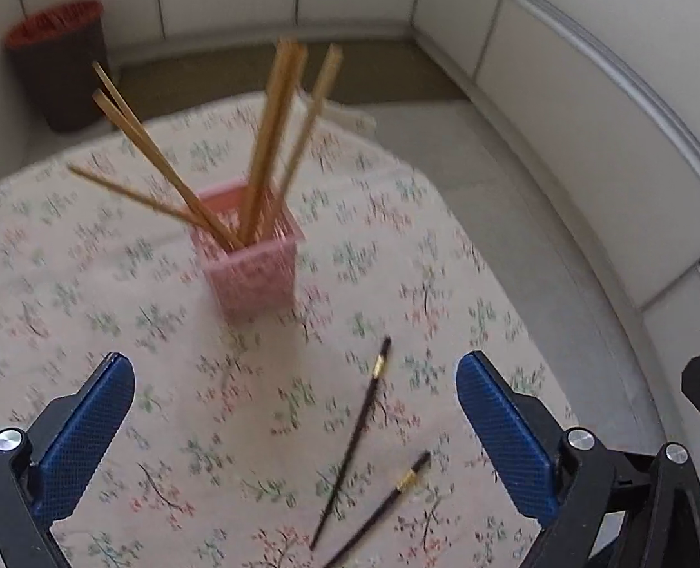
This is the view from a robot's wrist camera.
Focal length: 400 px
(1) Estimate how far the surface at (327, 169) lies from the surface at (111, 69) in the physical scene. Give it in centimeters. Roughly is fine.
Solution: 96
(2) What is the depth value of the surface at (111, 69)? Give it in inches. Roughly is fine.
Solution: 36
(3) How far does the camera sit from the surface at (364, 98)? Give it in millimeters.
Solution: 987
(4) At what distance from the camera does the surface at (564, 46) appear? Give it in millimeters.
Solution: 643
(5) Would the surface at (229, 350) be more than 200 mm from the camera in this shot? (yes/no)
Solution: Yes.
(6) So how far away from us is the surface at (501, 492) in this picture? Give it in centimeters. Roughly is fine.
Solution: 31
